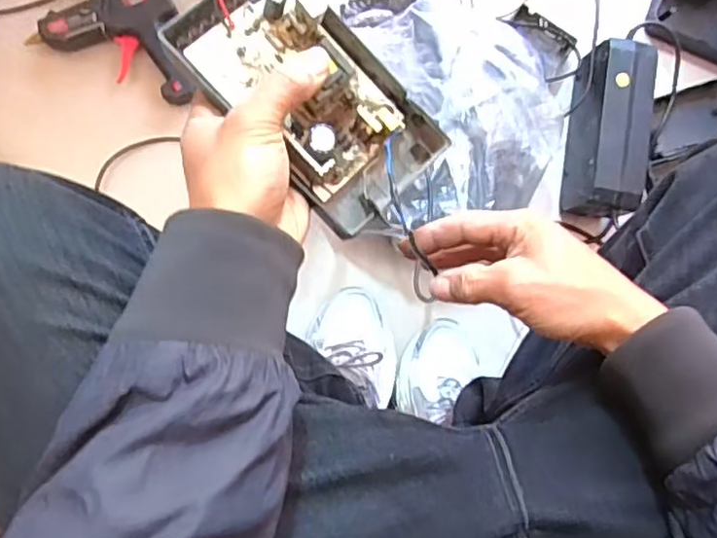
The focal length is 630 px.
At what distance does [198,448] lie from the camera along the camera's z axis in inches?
11.43

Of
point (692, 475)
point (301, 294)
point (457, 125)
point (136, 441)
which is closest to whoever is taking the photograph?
point (136, 441)

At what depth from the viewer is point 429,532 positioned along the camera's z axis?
36.2cm

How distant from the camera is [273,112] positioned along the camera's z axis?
1.151 feet

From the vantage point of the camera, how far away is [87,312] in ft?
1.107

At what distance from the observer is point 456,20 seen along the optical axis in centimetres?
78.7

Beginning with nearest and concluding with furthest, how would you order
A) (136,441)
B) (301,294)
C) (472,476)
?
(136,441) < (472,476) < (301,294)

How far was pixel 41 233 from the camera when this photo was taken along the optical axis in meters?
0.336

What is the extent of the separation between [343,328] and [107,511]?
0.504m

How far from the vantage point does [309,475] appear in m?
0.362

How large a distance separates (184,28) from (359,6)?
0.465 metres

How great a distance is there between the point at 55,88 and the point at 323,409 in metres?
0.629

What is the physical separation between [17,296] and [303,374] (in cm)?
31.0

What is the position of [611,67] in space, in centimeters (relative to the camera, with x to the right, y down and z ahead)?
(30.8, -24.5, 74.8)

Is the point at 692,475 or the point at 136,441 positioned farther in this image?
the point at 692,475

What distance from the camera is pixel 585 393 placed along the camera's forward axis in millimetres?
416

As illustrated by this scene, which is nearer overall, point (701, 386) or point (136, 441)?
point (136, 441)

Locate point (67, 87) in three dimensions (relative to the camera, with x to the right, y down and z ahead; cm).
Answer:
(-36.0, -22.7, 80.5)

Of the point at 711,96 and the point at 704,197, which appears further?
the point at 711,96

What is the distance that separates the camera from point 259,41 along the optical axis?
1.310ft

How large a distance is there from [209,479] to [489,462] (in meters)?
0.175

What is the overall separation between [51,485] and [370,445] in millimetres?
167

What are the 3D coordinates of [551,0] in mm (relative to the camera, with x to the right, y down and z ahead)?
(262, -365, 837)
